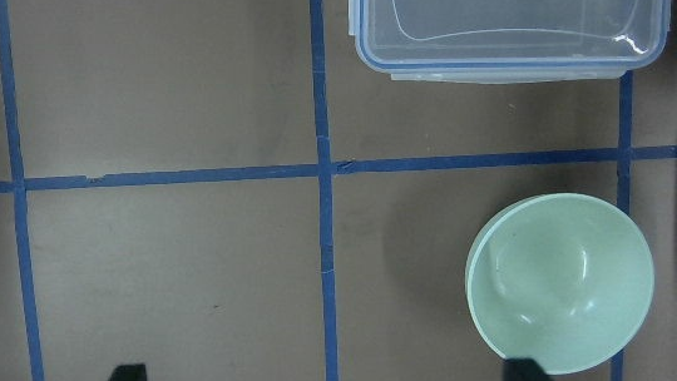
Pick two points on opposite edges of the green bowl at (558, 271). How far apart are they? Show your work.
Real span ≈ 13.4 cm
Edge pixels: (550, 194), (570, 372)
Span in the image = √((570 - 550)² + (372 - 194)²) = 179 px
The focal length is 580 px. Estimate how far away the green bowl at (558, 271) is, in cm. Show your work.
Depth = focal length × real span / span in the image = 580 × 13.4 / 179 = 43.4 cm
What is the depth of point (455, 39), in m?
0.376
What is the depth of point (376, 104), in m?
0.458
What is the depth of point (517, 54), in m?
0.377
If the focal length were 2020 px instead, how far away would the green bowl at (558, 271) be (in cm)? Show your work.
Depth = focal length × real span / span in the image = 2020 × 13.4 / 179 = 151.2 cm
